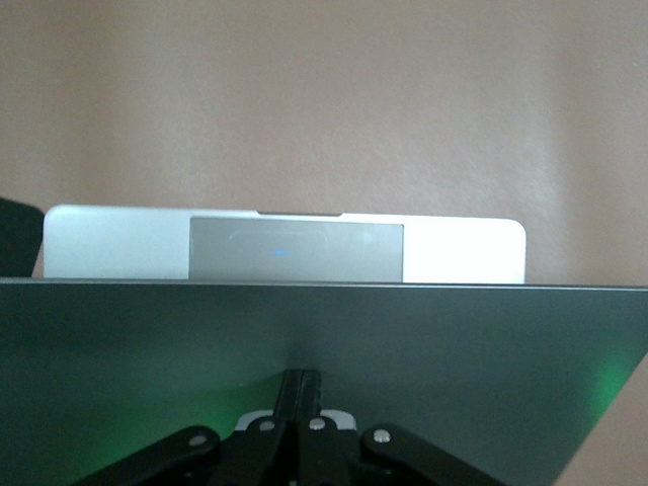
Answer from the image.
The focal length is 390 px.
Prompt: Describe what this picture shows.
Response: The front edge of a silver laptop with its trackpad lies on a tan surface, partly hidden by a dark panel with black gripper parts at the bottom of the view.

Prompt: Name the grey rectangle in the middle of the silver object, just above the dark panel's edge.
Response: A laptop trackpad

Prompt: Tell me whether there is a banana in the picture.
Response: No, there is no banana in the picture.

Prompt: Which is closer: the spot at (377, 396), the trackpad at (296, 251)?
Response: The spot at (377, 396)

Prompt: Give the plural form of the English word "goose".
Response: The plural of "goose" is "geese".

